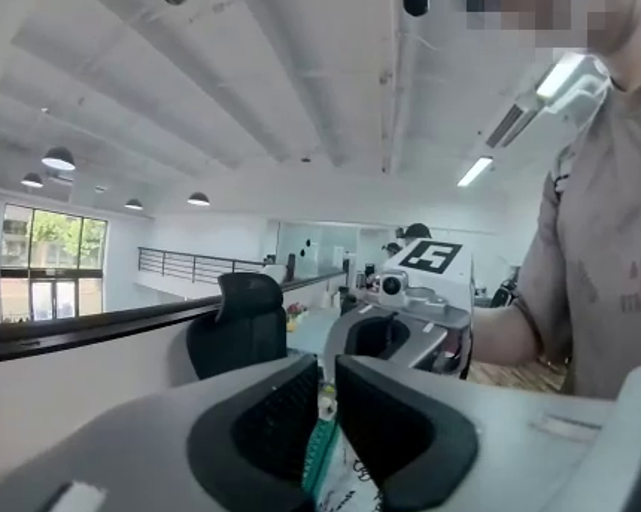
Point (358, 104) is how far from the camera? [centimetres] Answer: 316.7 centimetres
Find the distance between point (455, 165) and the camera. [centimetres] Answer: 437.2 centimetres
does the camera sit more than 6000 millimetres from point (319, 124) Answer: no
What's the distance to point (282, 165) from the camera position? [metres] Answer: 5.807 metres
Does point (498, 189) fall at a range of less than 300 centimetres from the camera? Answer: no
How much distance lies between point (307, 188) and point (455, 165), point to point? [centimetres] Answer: 363.0 centimetres
